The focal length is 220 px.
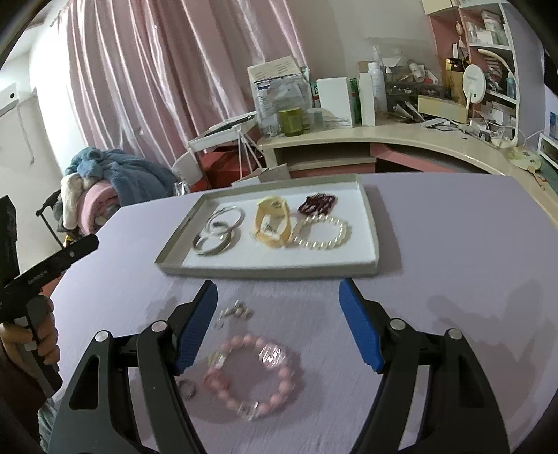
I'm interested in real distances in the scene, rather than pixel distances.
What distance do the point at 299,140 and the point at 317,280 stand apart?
54.2 cm

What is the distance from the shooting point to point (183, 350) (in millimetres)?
65

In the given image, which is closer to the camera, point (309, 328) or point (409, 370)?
point (409, 370)

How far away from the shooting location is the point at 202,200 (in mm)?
402

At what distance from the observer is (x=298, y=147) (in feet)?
2.525

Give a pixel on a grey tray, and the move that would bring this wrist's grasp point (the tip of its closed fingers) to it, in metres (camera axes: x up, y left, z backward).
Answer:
(371, 223), offset (0.040, -0.114, -0.121)

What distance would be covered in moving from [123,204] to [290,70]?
3.186ft

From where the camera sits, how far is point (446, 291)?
166mm

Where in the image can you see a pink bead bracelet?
(252,376)

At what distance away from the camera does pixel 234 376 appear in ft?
0.523

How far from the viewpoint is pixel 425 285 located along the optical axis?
0.181 metres

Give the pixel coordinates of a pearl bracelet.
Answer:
[322,232]

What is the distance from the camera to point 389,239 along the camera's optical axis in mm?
244

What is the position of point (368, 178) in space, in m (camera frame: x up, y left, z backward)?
(0.087, -0.163, -0.363)

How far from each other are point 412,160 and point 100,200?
1.283m

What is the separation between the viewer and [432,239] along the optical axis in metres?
0.223

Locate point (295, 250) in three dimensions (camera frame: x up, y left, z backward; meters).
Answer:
(-0.029, -0.021, -0.269)

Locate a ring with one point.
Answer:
(186,388)

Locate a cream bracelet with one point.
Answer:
(270, 219)

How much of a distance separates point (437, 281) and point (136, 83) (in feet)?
4.754

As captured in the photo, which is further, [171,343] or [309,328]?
[309,328]

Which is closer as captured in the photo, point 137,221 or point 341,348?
point 341,348

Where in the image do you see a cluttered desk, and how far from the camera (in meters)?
(400, 136), 0.545 meters
